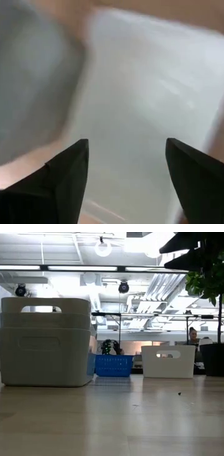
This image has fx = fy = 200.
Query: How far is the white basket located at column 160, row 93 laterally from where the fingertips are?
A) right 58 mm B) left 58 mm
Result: A) right 58 mm
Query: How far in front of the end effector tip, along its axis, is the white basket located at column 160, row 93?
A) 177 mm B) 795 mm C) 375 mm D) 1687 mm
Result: A) 177 mm
